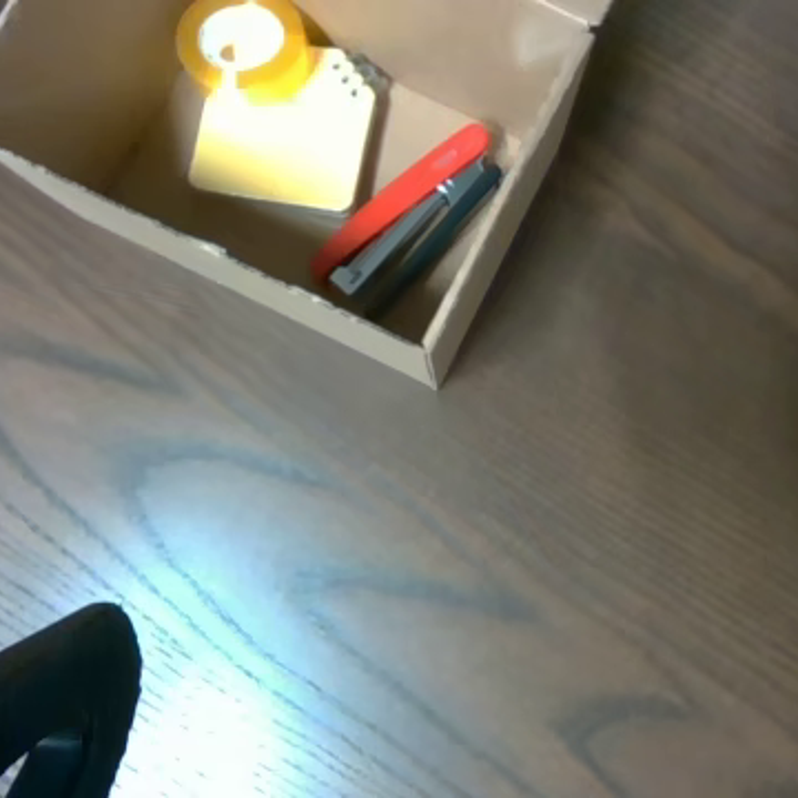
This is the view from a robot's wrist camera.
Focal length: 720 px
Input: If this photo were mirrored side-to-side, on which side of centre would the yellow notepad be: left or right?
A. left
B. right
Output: B
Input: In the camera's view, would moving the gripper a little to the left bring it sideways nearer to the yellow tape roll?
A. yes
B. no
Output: A
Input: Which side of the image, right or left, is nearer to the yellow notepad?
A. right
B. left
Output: B
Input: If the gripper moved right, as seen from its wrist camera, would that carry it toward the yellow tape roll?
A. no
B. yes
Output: A
